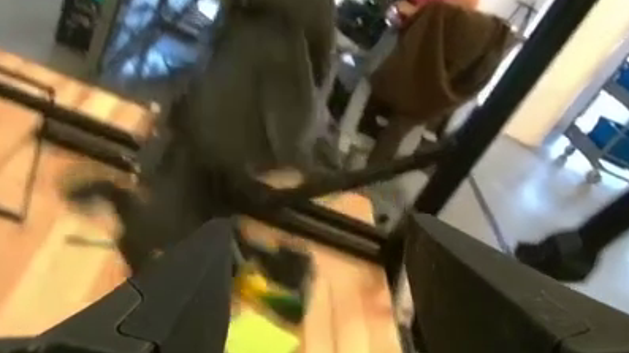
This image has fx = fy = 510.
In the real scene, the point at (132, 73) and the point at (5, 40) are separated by 0.63 meters, point to point.
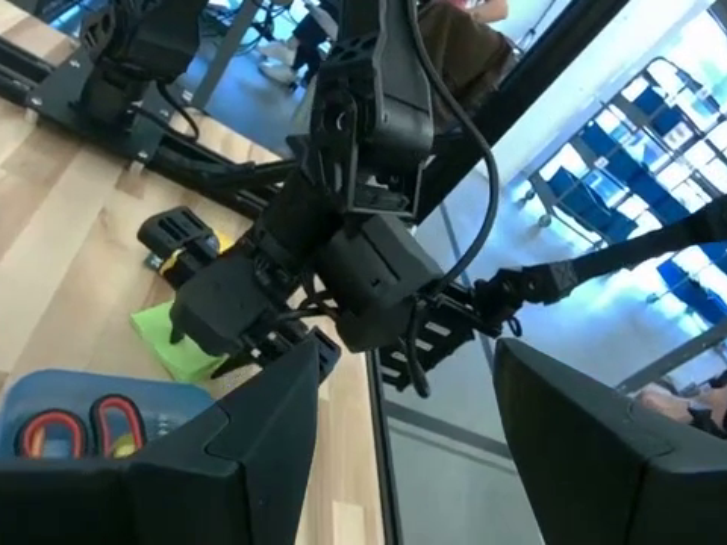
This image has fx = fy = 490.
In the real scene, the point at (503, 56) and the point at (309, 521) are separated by 1.65 meters, point to point.
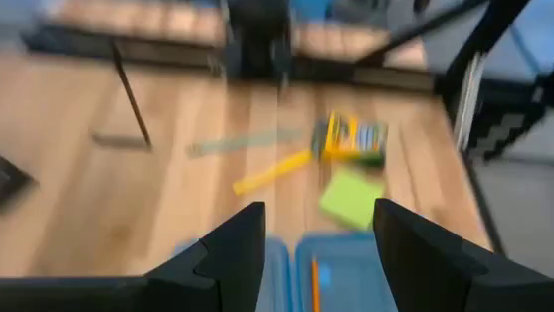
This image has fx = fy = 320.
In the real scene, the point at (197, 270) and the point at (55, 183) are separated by 0.29 meters, point to point.
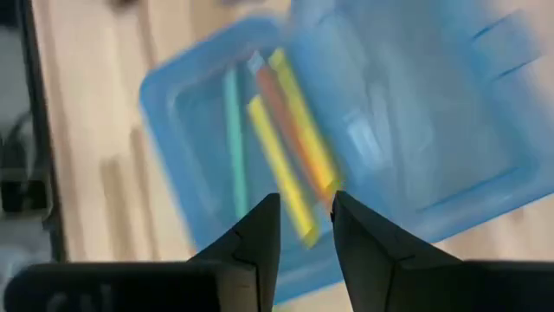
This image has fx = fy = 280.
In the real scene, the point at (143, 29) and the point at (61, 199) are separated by 0.19 meters, point to point.
